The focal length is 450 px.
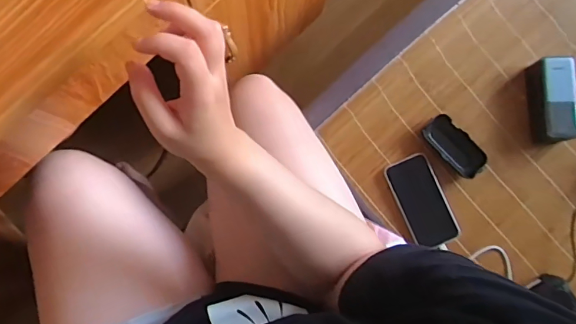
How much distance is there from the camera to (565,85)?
29.37 inches

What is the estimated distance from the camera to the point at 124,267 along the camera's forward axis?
54.9 centimetres

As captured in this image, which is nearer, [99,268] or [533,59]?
[99,268]

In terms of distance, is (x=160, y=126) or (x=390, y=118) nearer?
(x=160, y=126)

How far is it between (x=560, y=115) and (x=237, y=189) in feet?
2.171

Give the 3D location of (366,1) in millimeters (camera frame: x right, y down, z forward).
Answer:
(228, -469, 1322)

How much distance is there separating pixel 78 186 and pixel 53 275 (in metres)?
0.110

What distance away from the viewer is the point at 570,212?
767 millimetres

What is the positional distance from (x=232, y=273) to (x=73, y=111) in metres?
0.272

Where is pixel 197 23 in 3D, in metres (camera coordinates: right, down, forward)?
(-0.067, -0.103, 0.337)

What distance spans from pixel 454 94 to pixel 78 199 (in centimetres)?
59.1

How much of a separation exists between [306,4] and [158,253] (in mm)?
552

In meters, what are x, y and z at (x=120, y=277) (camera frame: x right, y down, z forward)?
(-0.202, 0.139, 0.545)

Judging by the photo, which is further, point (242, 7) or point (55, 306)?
point (242, 7)

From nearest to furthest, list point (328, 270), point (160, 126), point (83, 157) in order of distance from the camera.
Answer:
1. point (160, 126)
2. point (328, 270)
3. point (83, 157)

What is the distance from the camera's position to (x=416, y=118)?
736mm

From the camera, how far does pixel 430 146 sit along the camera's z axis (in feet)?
2.400

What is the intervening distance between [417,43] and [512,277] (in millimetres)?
409

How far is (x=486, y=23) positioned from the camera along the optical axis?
73.8cm

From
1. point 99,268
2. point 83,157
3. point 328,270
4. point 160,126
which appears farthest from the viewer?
point 83,157

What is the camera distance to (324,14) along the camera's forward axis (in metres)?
1.426

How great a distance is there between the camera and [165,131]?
368 millimetres

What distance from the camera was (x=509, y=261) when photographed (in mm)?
738
